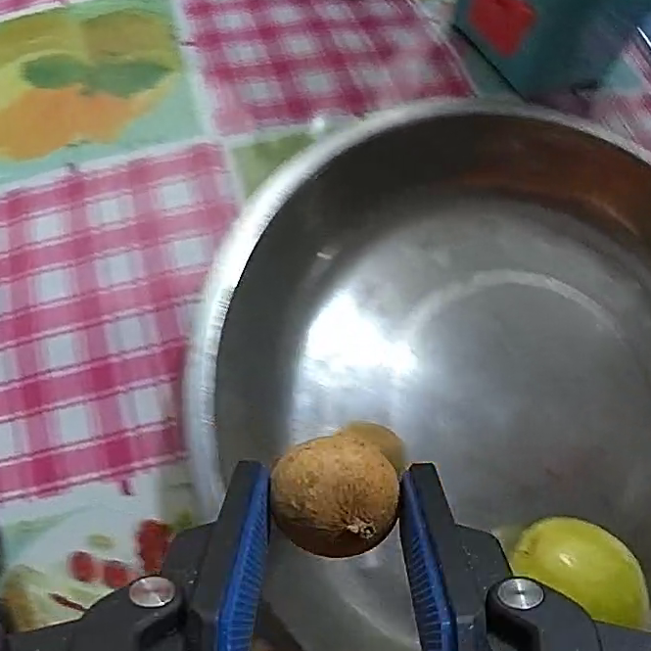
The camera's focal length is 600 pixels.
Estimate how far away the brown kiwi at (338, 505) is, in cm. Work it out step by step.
Real size ≈ 2.6 cm
Edge pixels: (338, 430), (338, 558)
Size in pixels = 558 - 430 = 128 px
Depth = focal length * real size / size in pixels = 600 * 2.6 / 128 = 12.2 cm
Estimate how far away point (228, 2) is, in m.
0.274
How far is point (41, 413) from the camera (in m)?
0.185
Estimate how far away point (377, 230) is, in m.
0.221
